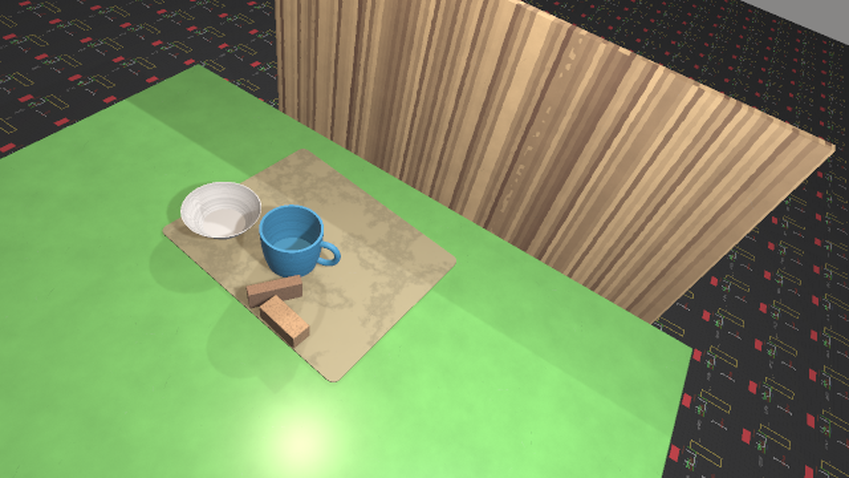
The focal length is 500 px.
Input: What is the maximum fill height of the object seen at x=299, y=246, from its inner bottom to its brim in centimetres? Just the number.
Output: 7
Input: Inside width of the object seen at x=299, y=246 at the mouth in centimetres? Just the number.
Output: 8
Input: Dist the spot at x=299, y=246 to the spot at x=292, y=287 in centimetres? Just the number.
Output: 10
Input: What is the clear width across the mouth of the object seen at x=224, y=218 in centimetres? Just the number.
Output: 11
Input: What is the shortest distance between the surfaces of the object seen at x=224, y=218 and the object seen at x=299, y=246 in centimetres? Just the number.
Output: 2
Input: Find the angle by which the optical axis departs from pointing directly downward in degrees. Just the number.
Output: 41
